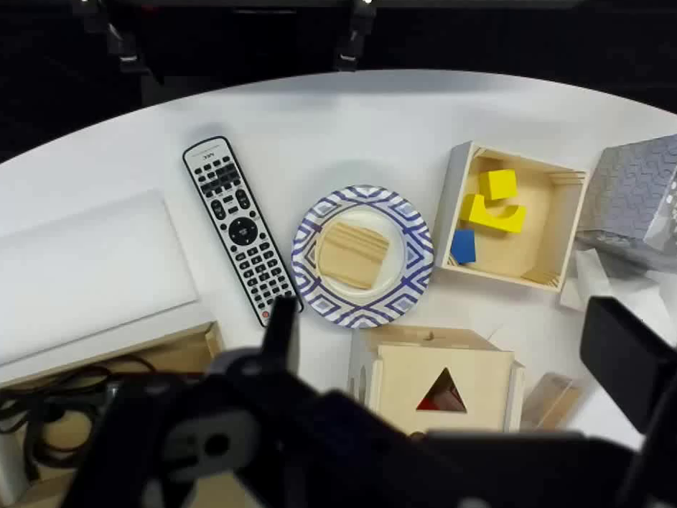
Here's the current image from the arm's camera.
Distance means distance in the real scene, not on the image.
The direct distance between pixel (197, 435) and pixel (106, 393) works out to 0.519 m.
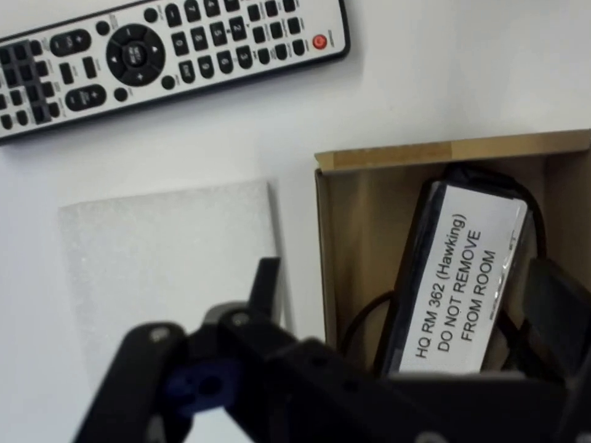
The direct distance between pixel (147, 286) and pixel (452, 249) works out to 0.166 m.
